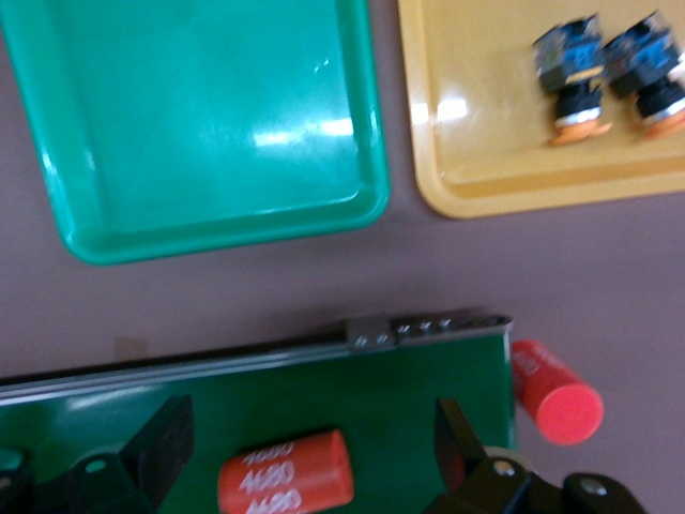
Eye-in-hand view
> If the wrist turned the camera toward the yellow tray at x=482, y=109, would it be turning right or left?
right
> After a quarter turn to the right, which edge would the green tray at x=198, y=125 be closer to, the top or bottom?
top
